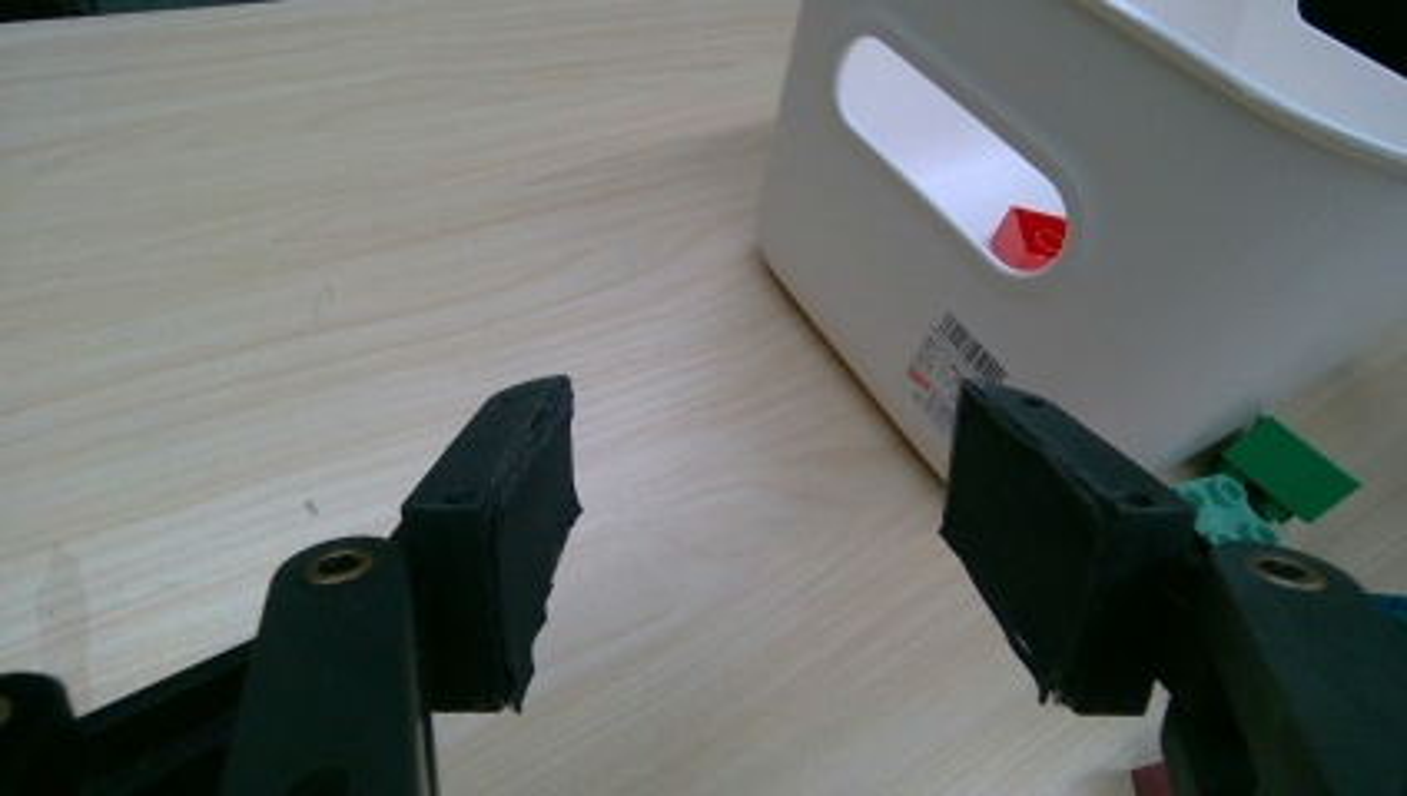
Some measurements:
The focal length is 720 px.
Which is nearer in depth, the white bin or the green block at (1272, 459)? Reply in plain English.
The white bin is nearer the lens.
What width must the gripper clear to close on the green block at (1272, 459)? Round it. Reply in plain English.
2 cm or so.
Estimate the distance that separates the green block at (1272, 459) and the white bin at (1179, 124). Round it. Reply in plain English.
I get 16 cm.
